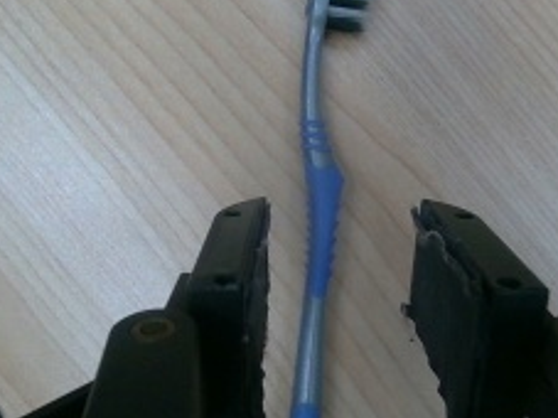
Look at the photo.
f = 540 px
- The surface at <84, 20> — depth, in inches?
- 6.4 inches.
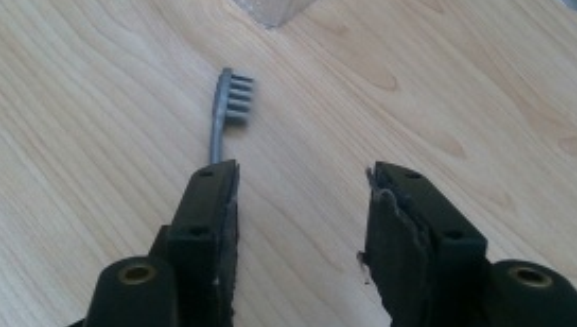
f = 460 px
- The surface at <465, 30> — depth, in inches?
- 11.1 inches.
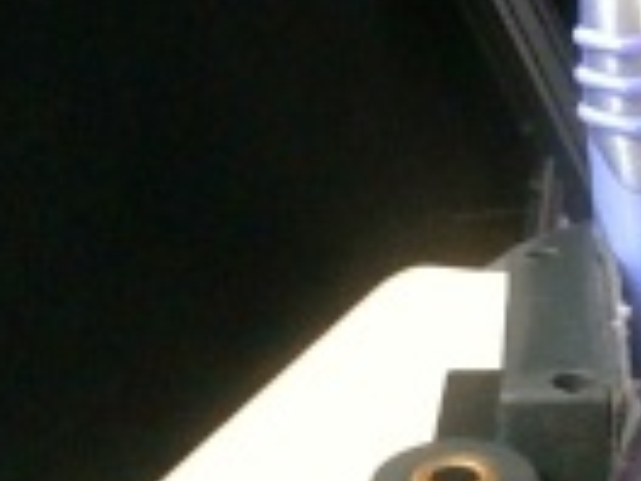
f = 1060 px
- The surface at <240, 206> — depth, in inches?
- 51.3 inches.
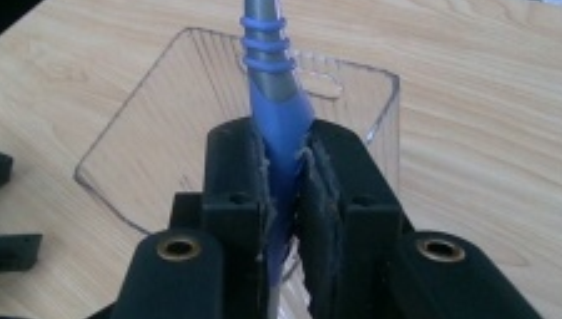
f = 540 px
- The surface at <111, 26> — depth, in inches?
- 19.1 inches.
